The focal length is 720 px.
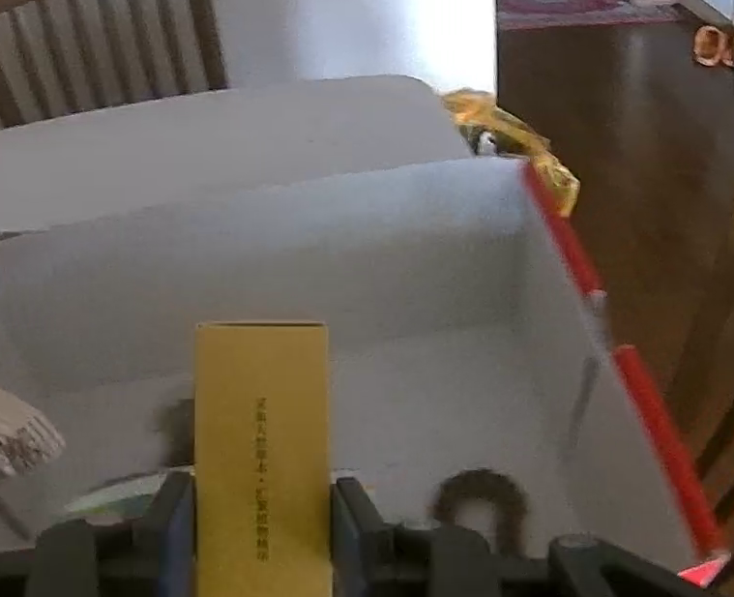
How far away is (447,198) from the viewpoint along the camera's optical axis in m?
0.344

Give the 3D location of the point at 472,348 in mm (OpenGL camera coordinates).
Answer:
(58, -27, -391)

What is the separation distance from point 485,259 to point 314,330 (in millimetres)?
235

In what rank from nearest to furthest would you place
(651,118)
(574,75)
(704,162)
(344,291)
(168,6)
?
1. (344,291)
2. (168,6)
3. (704,162)
4. (651,118)
5. (574,75)

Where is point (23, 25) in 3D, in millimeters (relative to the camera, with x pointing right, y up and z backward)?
(-598, 498, -1117)

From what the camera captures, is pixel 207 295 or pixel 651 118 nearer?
pixel 207 295

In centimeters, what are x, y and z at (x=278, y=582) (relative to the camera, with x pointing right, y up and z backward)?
(-1.6, -5.6, -13.4)

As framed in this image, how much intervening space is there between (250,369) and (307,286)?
22.4 cm

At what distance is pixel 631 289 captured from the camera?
1.496m

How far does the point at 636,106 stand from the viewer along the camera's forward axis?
2.026m

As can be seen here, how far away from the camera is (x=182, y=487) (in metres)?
0.123

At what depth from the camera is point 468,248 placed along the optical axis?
1.195 ft

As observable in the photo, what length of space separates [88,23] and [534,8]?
185.3cm

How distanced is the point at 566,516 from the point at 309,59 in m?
1.193

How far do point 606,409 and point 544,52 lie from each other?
2271mm

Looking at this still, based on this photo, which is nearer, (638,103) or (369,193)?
(369,193)

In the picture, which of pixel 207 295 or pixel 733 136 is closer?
pixel 207 295

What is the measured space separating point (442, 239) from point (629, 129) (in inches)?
70.90

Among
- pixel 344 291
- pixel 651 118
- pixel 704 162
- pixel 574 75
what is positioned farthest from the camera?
pixel 574 75

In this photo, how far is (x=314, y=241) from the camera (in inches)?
13.82

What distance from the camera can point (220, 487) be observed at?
0.137 m

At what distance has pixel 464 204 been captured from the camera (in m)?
0.346

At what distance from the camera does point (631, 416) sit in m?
0.240
